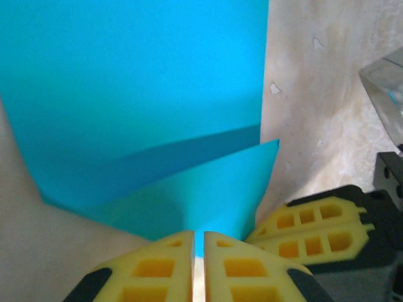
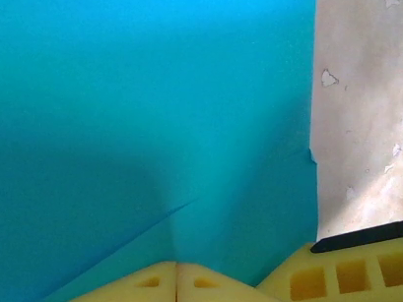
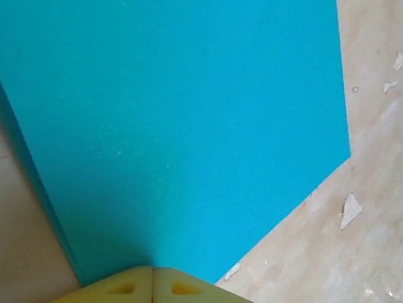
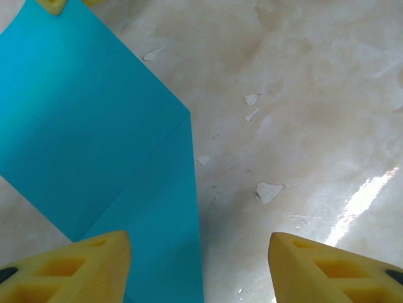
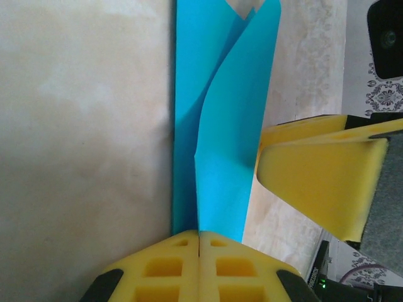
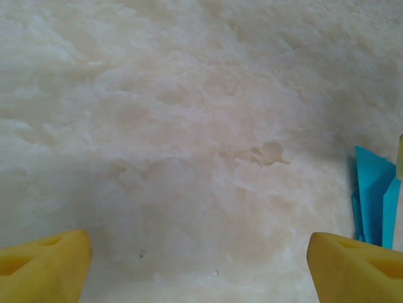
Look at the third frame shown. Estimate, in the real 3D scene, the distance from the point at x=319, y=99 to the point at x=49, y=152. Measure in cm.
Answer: 8.3
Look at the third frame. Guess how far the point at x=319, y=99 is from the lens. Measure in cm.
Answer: 12.5
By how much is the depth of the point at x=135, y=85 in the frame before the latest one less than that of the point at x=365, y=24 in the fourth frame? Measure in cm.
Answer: 7.3
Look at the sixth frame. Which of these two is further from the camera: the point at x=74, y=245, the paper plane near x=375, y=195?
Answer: paper plane near x=375, y=195
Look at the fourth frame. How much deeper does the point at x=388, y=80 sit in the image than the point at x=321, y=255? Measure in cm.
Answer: 7.1
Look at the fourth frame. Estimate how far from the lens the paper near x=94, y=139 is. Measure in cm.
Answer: 11.2
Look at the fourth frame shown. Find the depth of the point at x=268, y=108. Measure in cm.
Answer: 15.1
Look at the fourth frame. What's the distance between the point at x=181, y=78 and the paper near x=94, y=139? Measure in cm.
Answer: 7.4
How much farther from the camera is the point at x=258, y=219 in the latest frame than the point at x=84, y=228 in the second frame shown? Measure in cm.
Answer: 14.4
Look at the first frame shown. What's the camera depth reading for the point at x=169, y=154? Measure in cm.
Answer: 9.0
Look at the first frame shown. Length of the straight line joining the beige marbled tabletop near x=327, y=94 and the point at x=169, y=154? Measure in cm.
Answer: 14.6
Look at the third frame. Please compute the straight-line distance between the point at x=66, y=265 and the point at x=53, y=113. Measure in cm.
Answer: 3.1
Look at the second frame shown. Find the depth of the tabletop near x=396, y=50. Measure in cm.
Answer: 17.0
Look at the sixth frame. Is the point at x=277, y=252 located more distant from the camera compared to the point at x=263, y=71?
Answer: No
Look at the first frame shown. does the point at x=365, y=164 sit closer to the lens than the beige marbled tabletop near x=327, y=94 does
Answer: No
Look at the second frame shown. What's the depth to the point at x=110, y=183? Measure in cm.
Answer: 7.6
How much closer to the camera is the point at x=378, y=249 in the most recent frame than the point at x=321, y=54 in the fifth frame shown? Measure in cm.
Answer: 20.7
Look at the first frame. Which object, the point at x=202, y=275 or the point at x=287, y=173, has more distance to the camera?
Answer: point at x=287, y=173
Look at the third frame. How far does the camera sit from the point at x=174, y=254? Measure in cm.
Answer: 9.7
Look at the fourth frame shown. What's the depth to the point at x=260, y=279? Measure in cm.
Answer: 14.2
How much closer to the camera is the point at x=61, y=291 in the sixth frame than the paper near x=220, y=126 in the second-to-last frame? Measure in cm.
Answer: 2.3
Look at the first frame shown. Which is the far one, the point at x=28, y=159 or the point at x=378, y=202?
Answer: point at x=378, y=202
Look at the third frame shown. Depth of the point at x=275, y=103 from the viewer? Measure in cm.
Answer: 11.0
